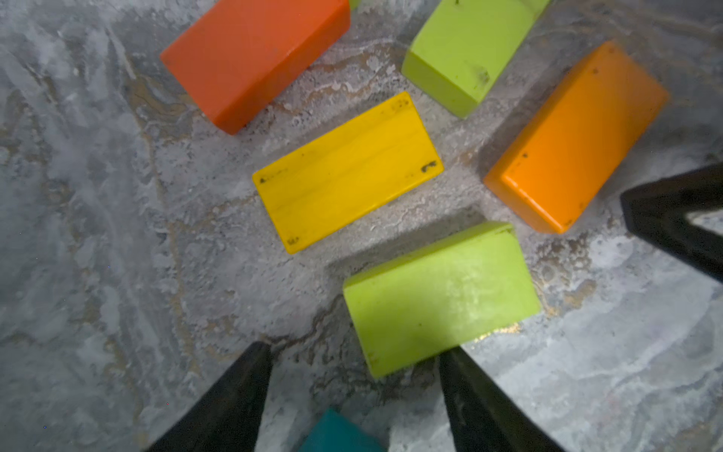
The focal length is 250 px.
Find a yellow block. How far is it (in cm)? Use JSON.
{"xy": [348, 172], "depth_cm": 8.2}
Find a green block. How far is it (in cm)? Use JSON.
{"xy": [442, 297], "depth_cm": 8.2}
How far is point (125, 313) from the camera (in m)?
0.096
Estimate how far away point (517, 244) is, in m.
0.082
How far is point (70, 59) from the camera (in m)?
0.095
